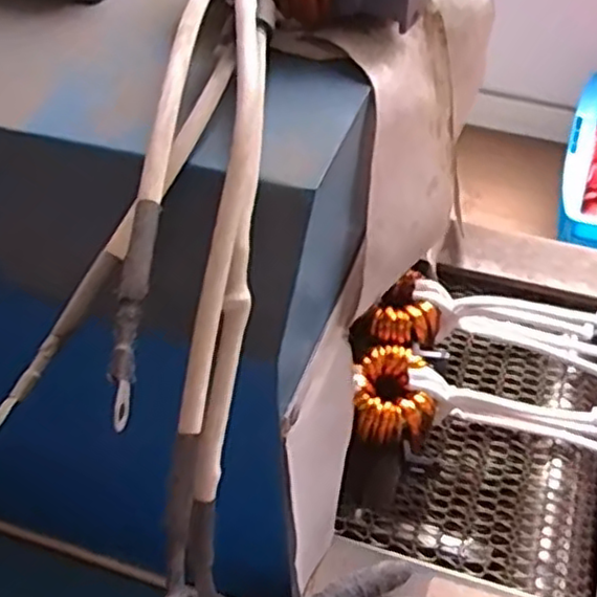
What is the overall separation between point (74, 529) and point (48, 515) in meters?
0.02

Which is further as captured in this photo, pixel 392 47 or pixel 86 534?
pixel 86 534

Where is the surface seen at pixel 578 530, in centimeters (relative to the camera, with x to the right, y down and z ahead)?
(22.4, 18.4, 54.2)

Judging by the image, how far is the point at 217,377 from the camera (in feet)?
0.85

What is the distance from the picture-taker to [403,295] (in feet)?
2.05

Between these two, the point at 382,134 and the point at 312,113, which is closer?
the point at 312,113

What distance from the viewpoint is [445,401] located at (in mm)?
561

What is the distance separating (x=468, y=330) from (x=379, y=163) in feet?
1.12

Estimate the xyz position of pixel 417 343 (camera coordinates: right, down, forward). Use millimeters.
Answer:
(103, 38, 592)

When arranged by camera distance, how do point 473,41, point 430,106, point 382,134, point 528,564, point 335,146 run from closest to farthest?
point 335,146 < point 382,134 < point 430,106 < point 473,41 < point 528,564

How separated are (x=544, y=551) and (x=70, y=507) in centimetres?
35.7

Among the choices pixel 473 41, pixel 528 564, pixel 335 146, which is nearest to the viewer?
pixel 335 146

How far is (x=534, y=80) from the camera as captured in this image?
1.16 m

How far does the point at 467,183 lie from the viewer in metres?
1.17

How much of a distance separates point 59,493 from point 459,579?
0.967ft

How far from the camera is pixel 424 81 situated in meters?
0.37

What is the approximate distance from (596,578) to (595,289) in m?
0.27

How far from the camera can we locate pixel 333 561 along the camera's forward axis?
491 mm

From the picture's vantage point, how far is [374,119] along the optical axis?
0.33m

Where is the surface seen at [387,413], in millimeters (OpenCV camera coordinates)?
(70, 87, 533)

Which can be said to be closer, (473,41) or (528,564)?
(473,41)

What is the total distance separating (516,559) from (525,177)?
84.1cm

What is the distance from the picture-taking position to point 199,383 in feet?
0.78
